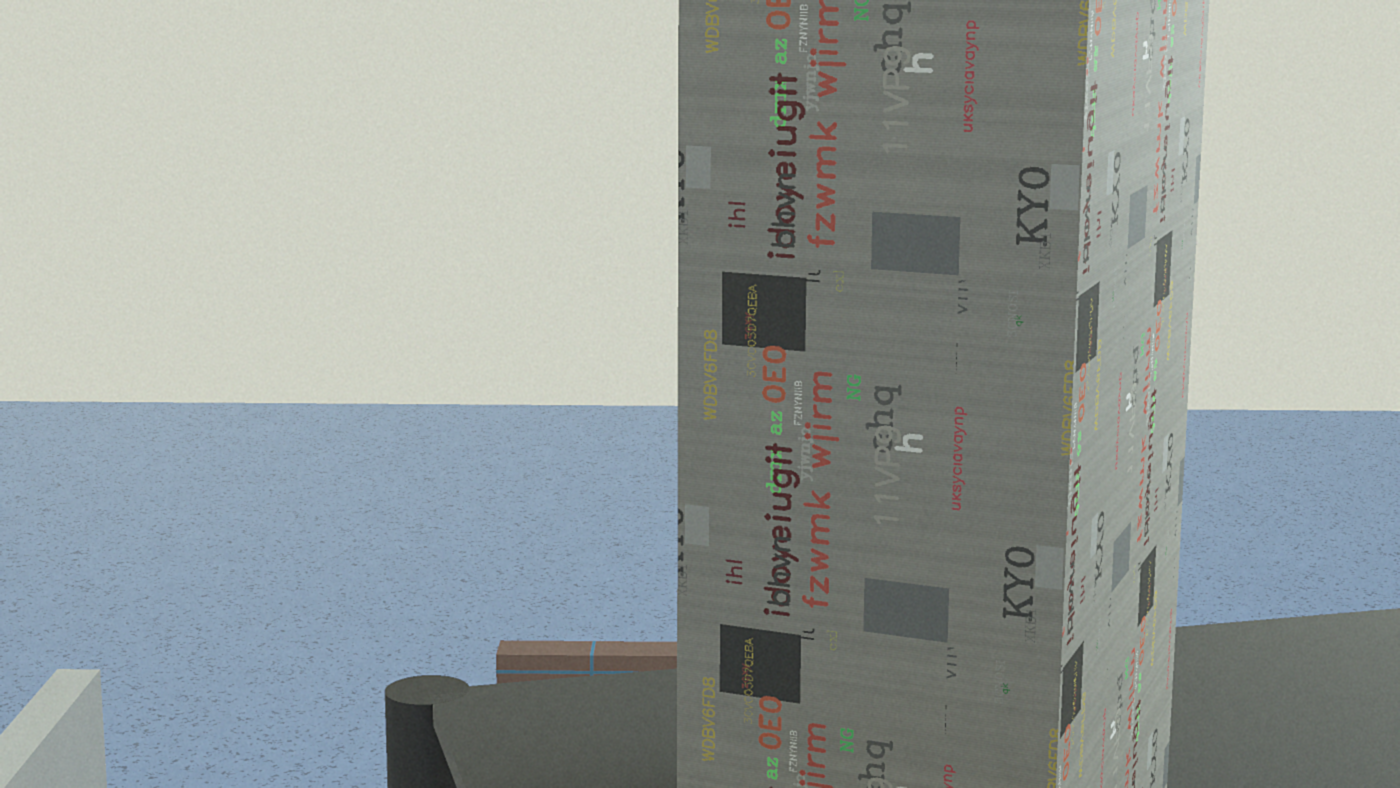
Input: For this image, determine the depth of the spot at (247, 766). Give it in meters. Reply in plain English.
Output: 2.866 m from the camera.
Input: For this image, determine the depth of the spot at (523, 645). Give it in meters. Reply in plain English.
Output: 1.024 m from the camera.
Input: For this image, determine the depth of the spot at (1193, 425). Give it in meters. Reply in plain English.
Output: 4.724 m from the camera.
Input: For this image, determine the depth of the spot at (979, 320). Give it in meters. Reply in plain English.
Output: 0.339 m from the camera.
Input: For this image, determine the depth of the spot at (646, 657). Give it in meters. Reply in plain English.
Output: 1.011 m from the camera.
